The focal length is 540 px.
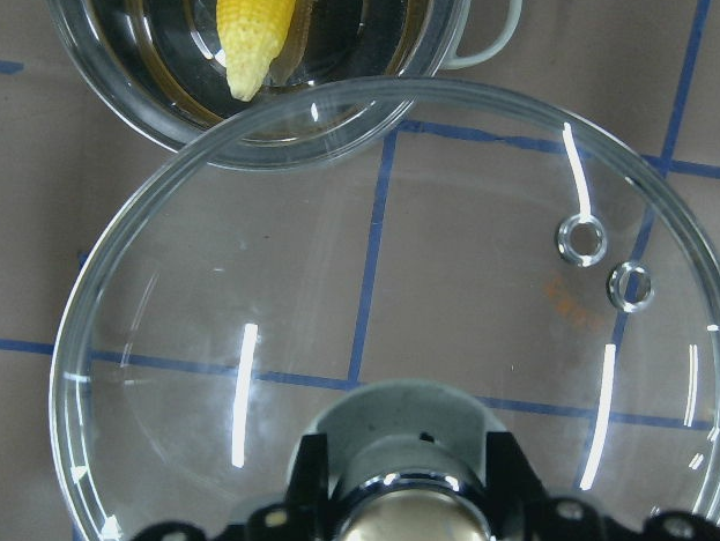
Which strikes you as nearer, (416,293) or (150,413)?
(150,413)

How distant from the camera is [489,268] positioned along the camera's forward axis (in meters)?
0.472

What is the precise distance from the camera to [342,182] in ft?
1.490

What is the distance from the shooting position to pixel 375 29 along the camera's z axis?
392 millimetres

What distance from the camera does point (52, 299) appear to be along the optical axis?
474 mm

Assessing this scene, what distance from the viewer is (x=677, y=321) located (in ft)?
1.568

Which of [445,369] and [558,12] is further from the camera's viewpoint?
[445,369]

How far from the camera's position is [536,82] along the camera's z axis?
0.439 meters

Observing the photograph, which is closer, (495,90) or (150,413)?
(495,90)

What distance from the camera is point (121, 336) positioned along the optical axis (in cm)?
40.4

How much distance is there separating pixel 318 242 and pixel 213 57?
165 millimetres

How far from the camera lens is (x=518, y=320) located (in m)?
0.484

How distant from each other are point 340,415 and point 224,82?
32.1cm

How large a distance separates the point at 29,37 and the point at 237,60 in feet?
0.653

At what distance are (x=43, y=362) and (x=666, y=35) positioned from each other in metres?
0.602

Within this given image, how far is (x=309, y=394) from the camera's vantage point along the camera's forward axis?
471mm

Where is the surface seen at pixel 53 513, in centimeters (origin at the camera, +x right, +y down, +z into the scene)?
(-29.5, 23.4, 51.8)

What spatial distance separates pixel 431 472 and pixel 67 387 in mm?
136

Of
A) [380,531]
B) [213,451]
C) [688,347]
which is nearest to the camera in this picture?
[380,531]

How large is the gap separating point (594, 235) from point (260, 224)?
28.4 cm

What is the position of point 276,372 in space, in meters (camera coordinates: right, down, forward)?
(-0.071, 0.087, 0.461)

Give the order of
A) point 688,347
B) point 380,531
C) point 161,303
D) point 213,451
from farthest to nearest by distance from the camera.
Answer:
point 688,347 → point 213,451 → point 161,303 → point 380,531

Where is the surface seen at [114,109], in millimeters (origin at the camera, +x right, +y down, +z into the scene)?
(-143, -94, 314)
